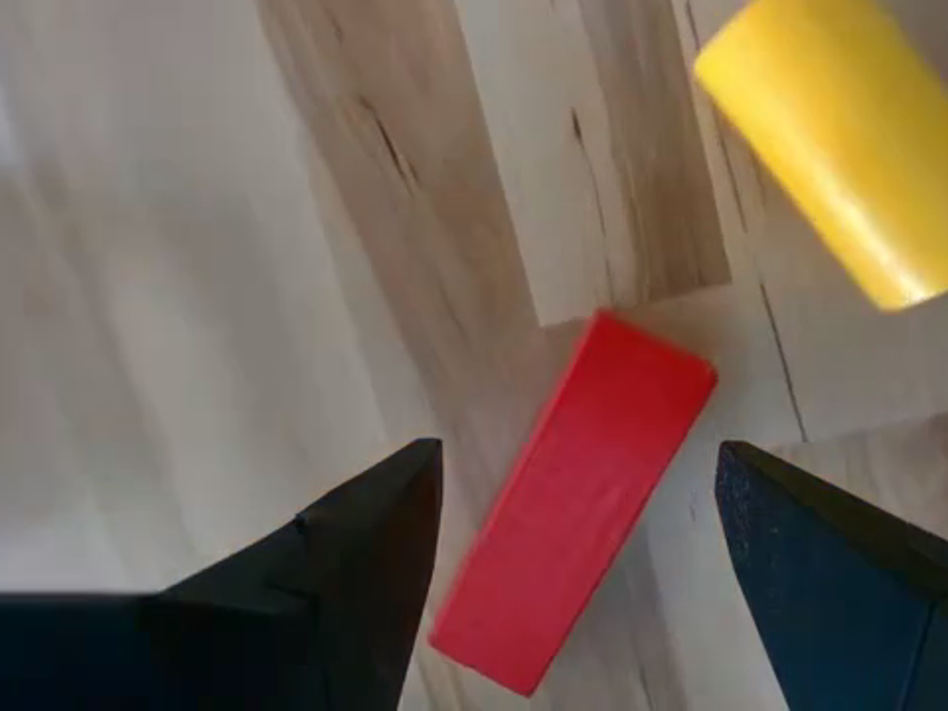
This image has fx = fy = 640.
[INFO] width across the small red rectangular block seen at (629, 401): 3.0 centimetres
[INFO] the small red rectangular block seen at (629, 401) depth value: 13.8 centimetres
